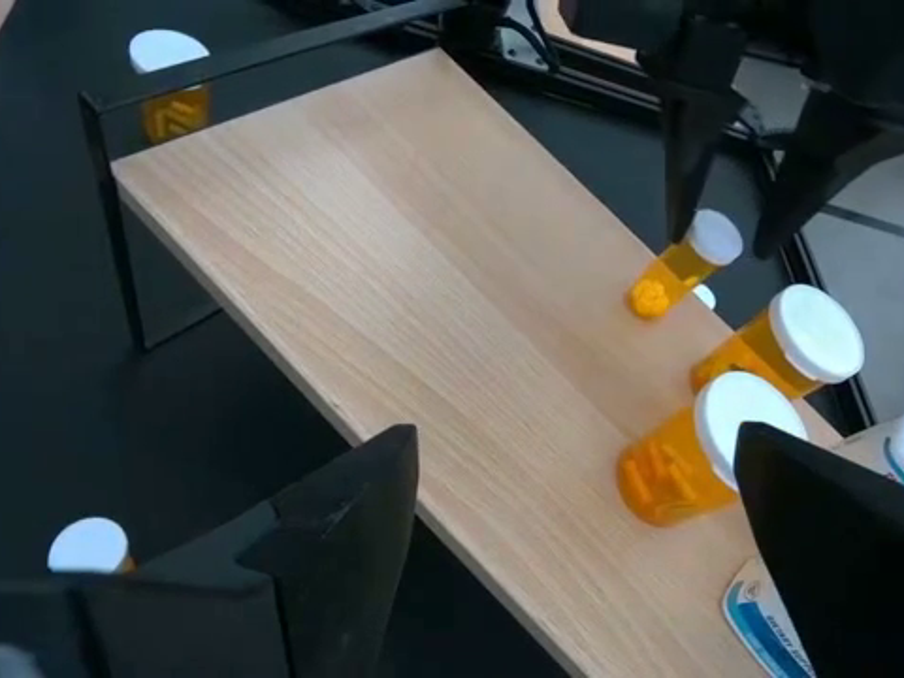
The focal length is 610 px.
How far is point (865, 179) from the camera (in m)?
2.726
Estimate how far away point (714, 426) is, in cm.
20.6
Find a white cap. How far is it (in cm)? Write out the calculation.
Pixel: (818, 336)
Endpoints: (786, 288), (846, 379)
Apparent size = √((846 − 786)² + (379 − 288)²) = 109 px
Real size ≈ 4.5 cm
Distance = focal length × real size / apparent size = 610 × 4.5 / 109 = 25.2 cm
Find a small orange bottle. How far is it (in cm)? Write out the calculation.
Pixel: (675, 473)
Endpoints: (634, 510), (780, 395)
Apparent size = √((780 − 634)² + (510 − 395)²) = 186 px
Real size ≈ 7.5 cm
Distance = focal length × real size / apparent size = 610 × 7.5 / 186 = 24.6 cm
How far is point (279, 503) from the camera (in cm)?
7.3
